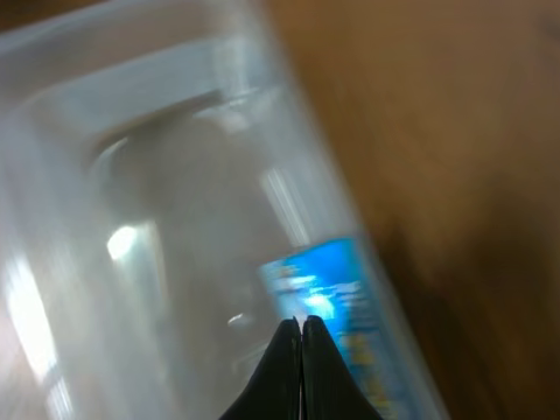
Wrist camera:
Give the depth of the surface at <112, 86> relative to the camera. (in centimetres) 26.9
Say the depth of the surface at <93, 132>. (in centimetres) 26.3
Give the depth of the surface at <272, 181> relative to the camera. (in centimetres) 26.6
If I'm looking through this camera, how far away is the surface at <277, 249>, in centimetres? 25.8
